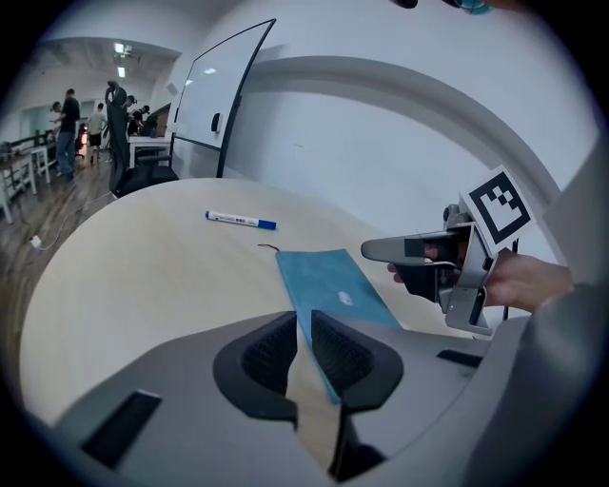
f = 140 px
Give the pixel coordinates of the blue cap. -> (267, 225)
